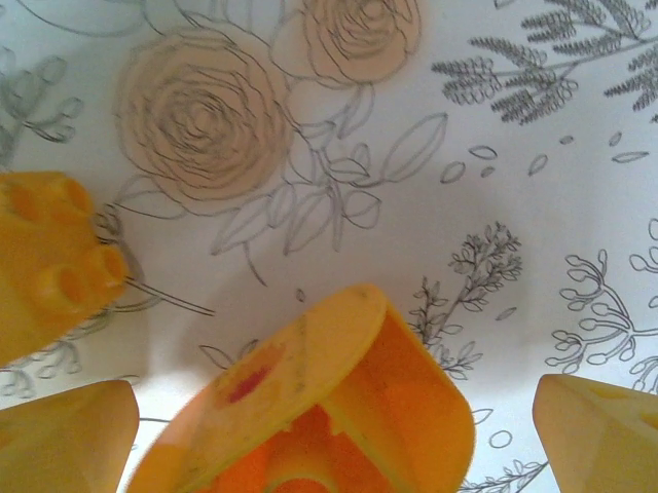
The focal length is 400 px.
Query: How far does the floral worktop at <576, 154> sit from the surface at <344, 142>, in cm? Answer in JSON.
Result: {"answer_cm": 5.8}
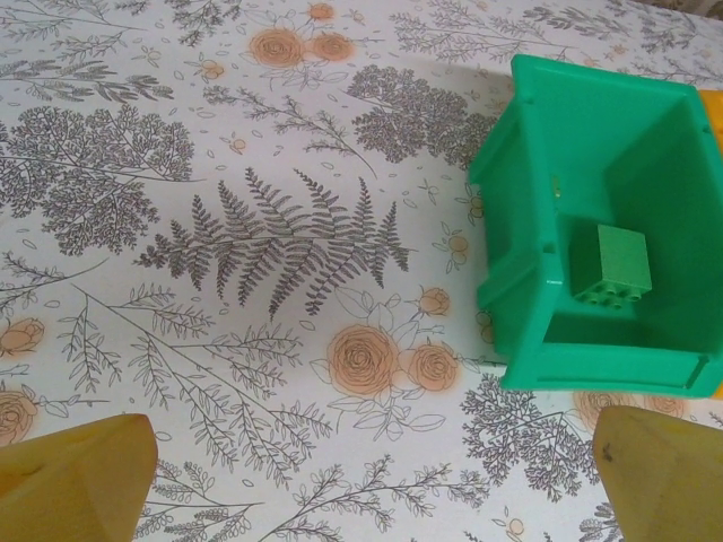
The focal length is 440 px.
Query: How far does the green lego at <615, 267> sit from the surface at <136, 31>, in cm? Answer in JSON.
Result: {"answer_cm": 35.8}
